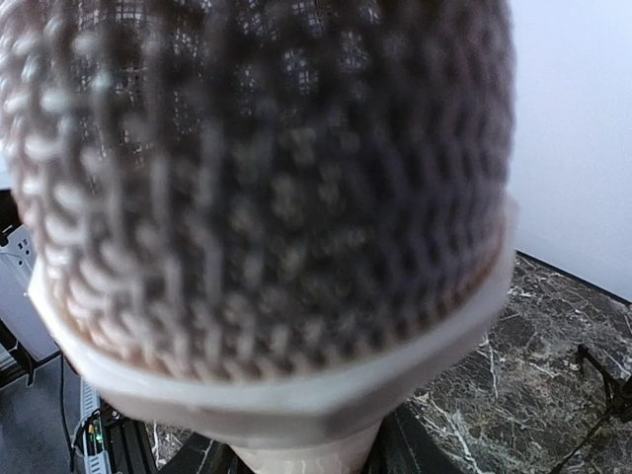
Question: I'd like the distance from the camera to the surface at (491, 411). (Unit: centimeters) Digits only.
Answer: 7.1

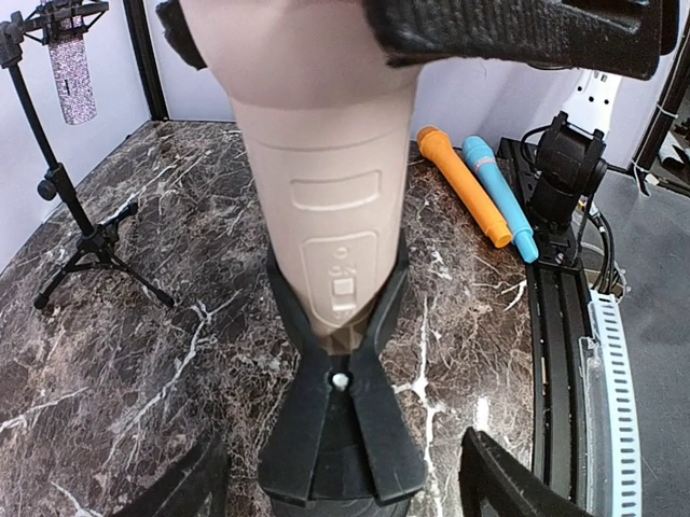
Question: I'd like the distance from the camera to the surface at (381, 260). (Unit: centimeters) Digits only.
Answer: 8.7

